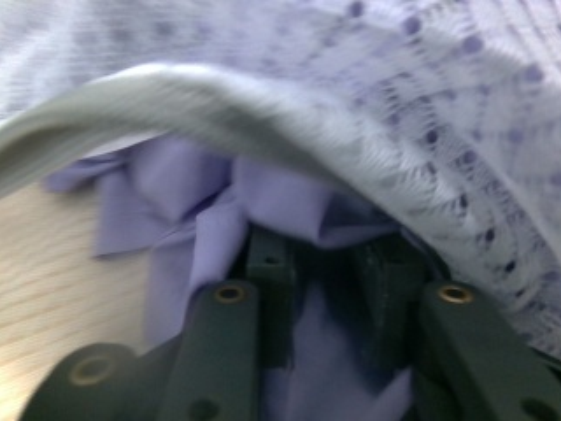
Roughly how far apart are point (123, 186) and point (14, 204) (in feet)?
0.190

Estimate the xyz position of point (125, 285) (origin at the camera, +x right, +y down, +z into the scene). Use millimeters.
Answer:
(-53, 26, 131)

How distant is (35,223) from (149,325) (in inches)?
3.28

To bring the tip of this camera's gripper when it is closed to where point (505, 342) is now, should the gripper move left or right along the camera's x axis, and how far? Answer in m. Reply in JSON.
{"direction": "right", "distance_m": 0.024}

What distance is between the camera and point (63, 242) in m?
0.146

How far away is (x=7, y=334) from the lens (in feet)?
0.430

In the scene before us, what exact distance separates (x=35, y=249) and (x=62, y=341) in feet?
0.134

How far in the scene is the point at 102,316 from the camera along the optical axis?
0.422 ft

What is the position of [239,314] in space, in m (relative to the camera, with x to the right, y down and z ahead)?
(-0.007, 0.017, 0.064)

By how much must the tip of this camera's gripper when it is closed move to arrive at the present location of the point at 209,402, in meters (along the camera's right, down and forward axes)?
(-0.019, 0.017, -0.065)

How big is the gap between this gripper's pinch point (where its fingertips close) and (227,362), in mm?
63

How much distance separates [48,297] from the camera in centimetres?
13.6

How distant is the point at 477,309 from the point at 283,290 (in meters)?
0.035

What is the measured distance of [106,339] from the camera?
12.5cm

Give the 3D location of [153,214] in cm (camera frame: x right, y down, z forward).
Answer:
(-4.4, 0.2, 13.2)

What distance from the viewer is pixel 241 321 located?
0.062m

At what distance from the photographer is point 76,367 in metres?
0.057

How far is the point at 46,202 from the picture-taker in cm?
15.7

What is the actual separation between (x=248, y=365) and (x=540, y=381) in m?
0.039

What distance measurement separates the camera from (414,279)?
0.251ft

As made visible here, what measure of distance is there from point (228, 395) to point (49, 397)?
2.6cm
